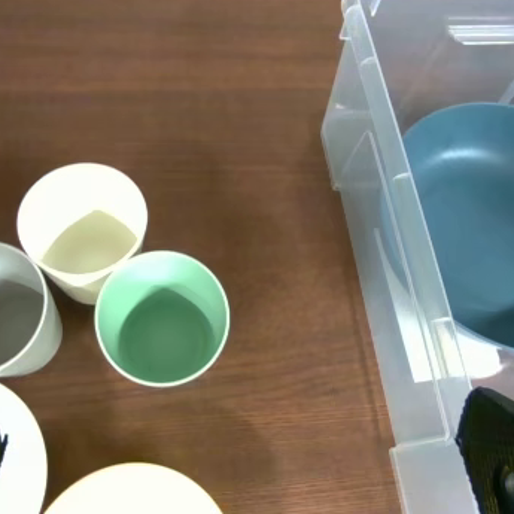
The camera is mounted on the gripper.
The white cup at x=82, y=209 lies, in relation to the green cup at x=163, y=312, on the left side of it in the image.
In image terms, the vertical direction the green cup at x=163, y=312 must move to reach the white cup at x=82, y=209 is up.
